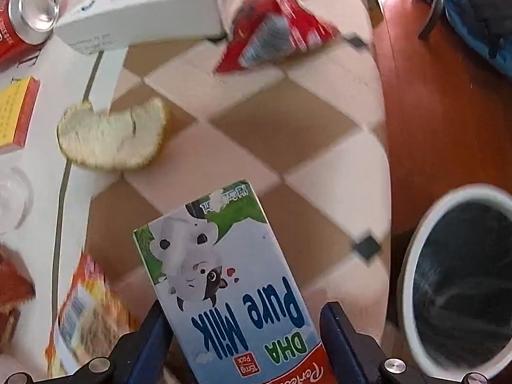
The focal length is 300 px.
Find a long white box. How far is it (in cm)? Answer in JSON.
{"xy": [147, 4], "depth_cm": 12.3}
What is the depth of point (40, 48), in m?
0.169
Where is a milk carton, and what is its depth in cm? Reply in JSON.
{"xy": [229, 298], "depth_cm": 10.4}
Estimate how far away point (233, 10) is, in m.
0.151
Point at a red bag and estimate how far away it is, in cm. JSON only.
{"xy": [273, 28], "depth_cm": 11.2}
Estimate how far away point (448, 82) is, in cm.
57.2
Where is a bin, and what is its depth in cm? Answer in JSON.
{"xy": [473, 284], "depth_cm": 40.7}
